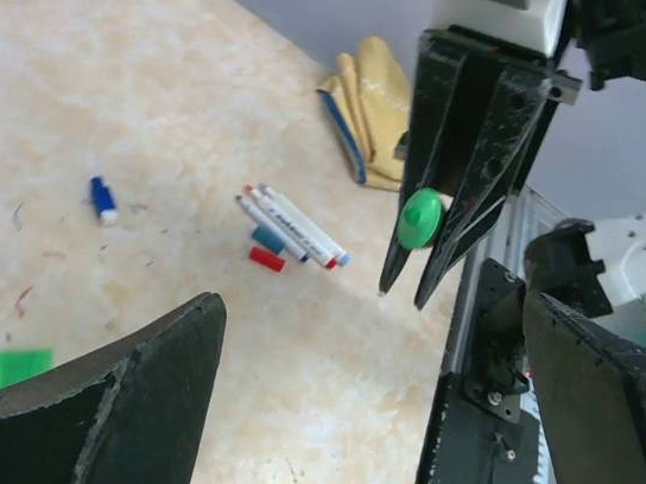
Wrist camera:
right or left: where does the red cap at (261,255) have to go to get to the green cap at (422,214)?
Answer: right
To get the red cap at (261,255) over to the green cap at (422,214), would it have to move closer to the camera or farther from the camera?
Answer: closer
